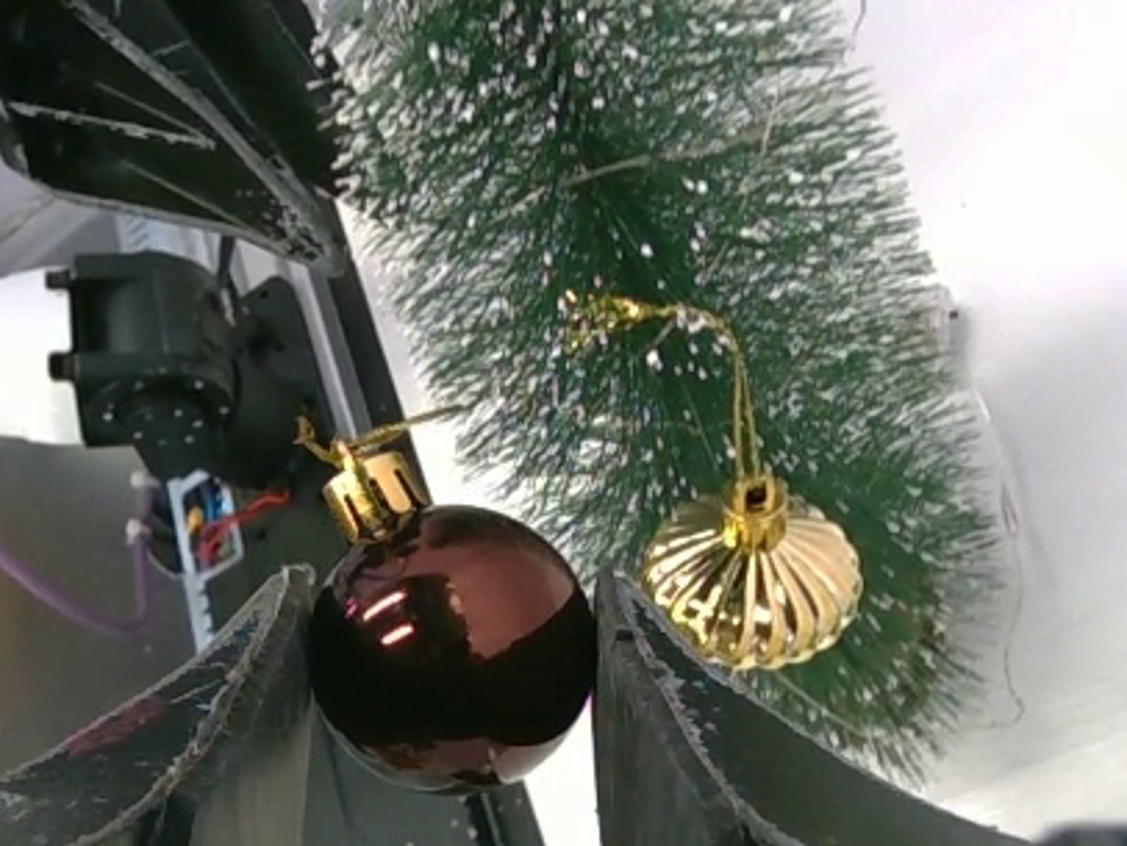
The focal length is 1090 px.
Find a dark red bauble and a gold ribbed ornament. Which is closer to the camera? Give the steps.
Dark red bauble: at (453, 644), depth ≈ 12.5 cm
Gold ribbed ornament: at (756, 575), depth ≈ 19.5 cm
Comparison: 12.5 < 19.5
Closer to the camera: dark red bauble
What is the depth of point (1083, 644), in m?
0.38
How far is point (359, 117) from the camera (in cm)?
16.9
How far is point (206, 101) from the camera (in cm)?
21.5
